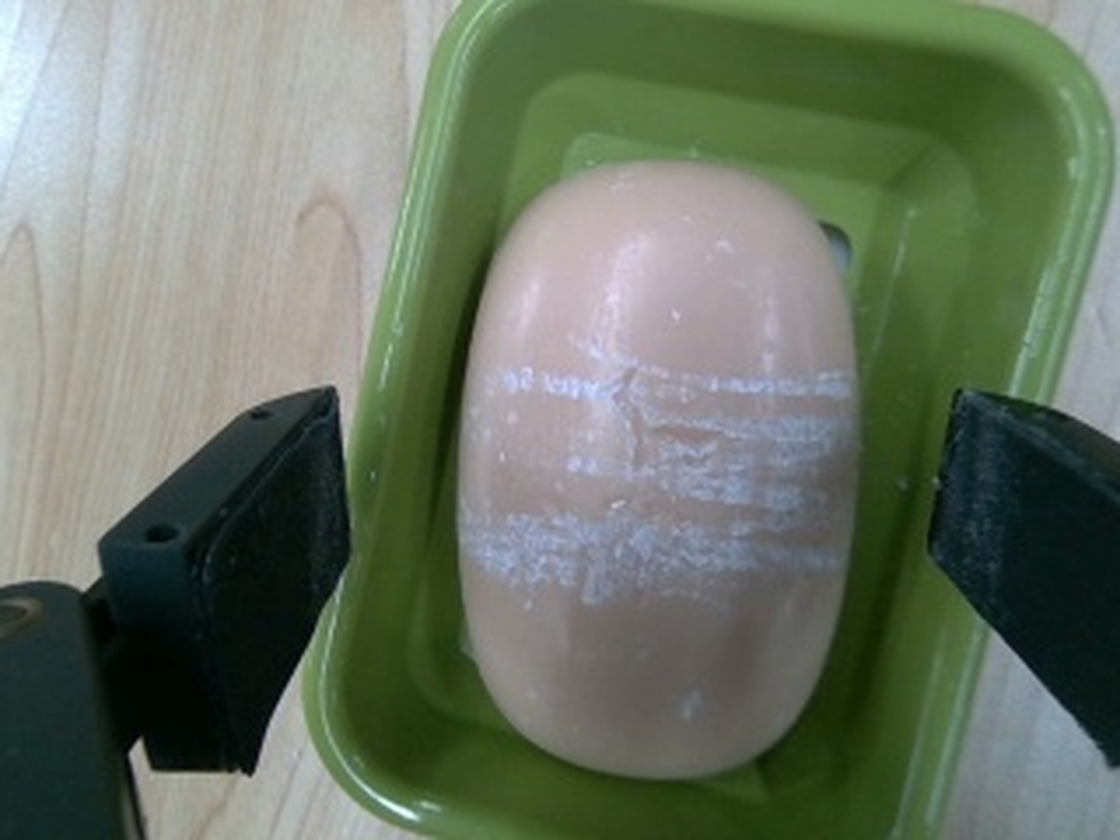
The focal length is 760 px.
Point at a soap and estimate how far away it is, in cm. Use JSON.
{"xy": [659, 488], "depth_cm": 10.2}
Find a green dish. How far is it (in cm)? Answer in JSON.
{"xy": [915, 110], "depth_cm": 10.9}
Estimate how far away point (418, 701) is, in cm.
12.5
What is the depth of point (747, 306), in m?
0.090
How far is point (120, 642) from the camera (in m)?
0.064
